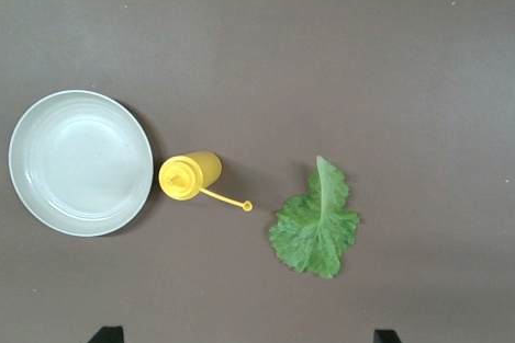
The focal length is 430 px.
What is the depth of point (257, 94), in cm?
57.5
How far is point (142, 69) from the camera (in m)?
0.574
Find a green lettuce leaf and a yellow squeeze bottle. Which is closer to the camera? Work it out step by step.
Green lettuce leaf: pixel (313, 231), depth ≈ 57.8 cm
Yellow squeeze bottle: pixel (186, 176), depth ≈ 44.2 cm
Depths: 44.2 < 57.8
Closer to the camera: yellow squeeze bottle
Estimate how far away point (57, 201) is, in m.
0.593
